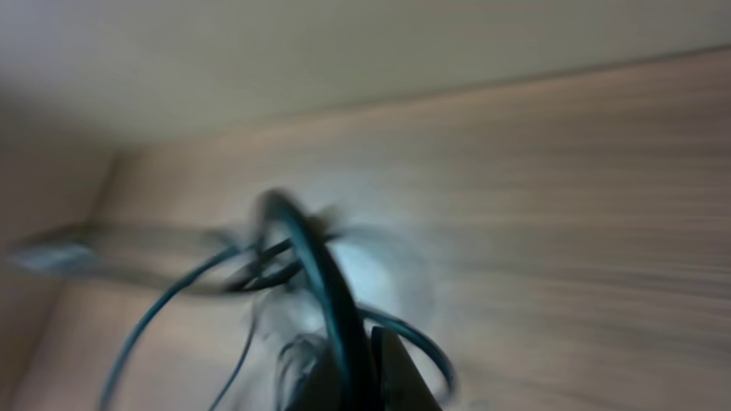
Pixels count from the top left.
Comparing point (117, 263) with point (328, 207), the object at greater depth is point (117, 263).
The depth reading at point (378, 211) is 49.8 centimeters.
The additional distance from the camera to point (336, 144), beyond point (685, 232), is 24.5 centimeters.
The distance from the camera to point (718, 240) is 31.9 centimeters.
